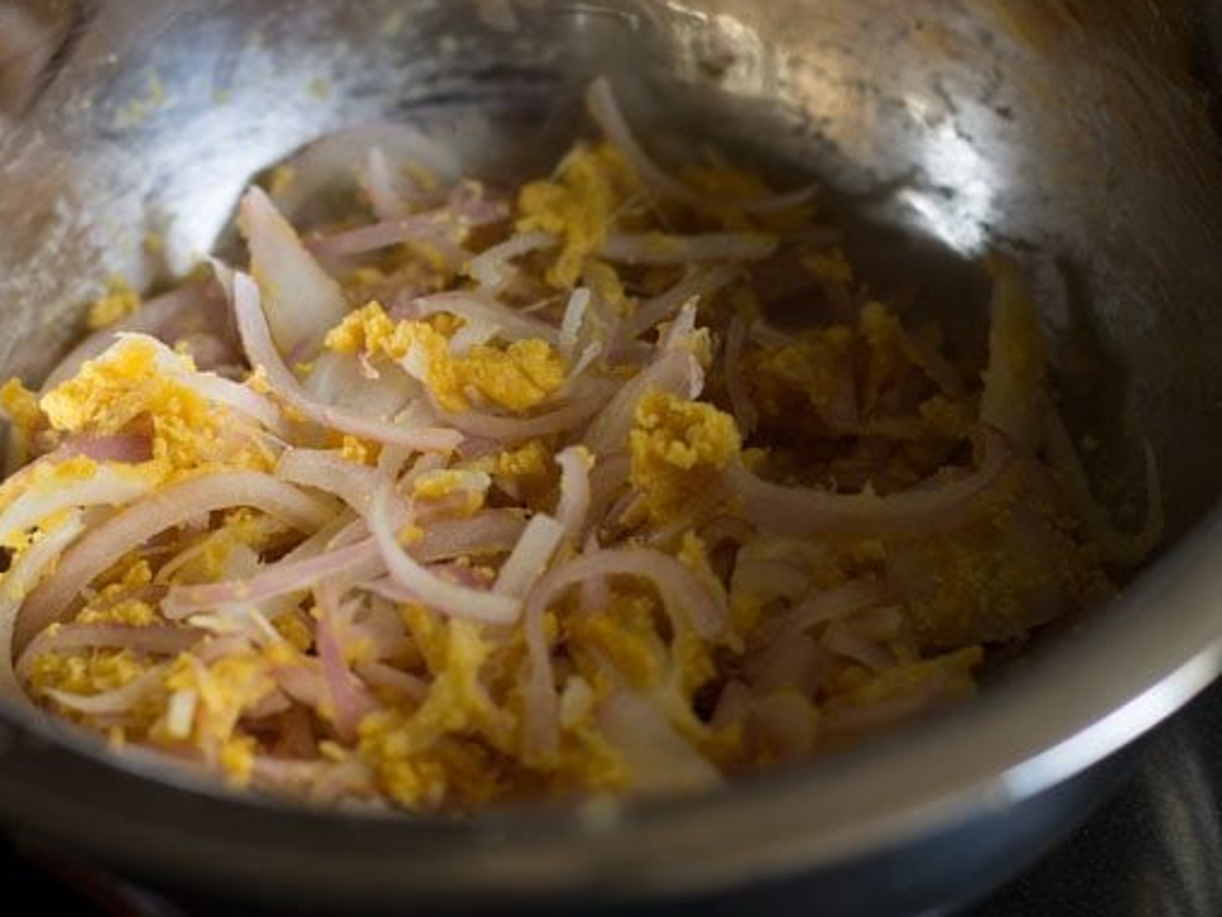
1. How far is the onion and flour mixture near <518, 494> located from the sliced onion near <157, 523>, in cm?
Estimated: 5 cm.
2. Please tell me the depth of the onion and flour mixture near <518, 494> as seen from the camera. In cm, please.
Depth: 35 cm.
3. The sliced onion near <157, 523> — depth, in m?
That's 0.35 m.
